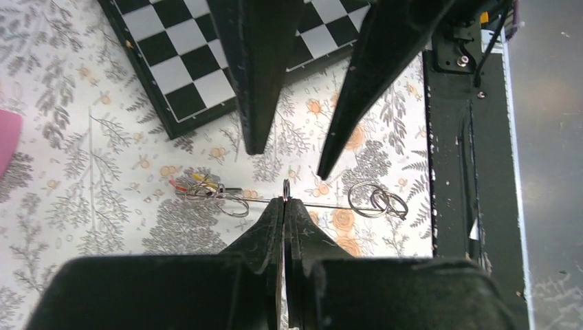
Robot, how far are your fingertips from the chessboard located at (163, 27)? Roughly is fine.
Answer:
I estimate 0.30 m.
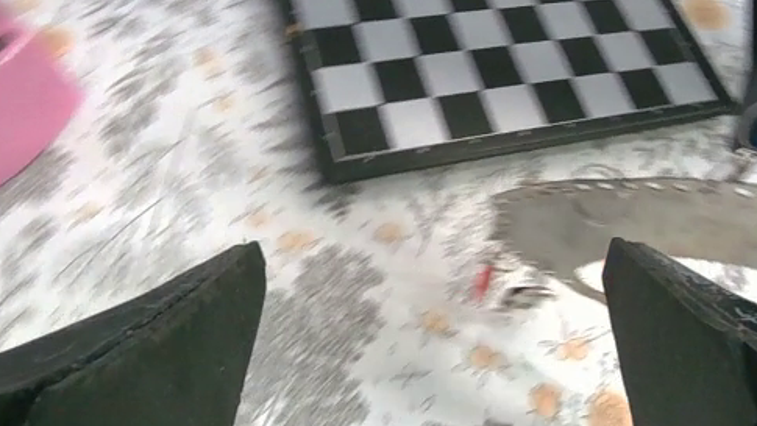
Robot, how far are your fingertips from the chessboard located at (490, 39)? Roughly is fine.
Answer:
I estimate 0.36 m.
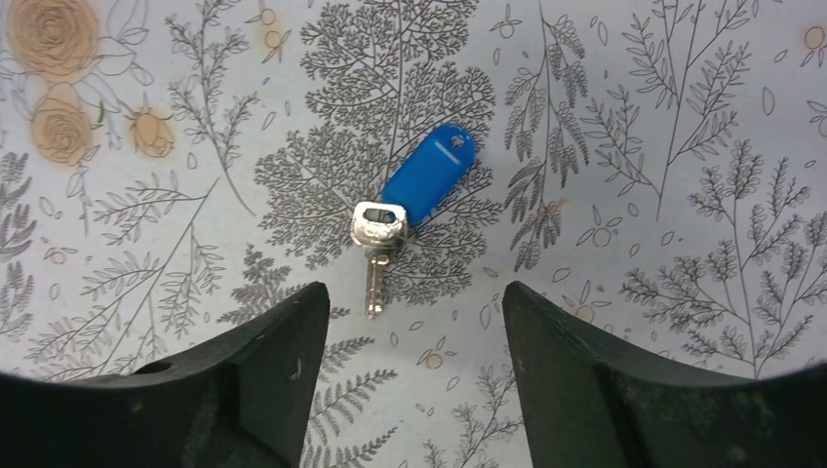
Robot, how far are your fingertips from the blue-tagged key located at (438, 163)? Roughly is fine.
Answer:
I estimate 0.06 m.
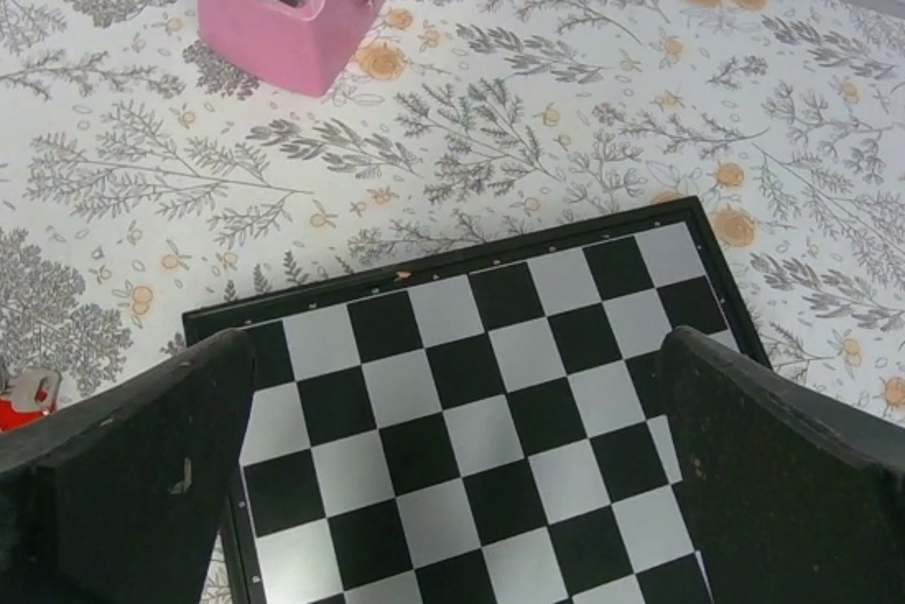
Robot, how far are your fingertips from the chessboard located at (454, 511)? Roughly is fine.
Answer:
I estimate 0.24 m.
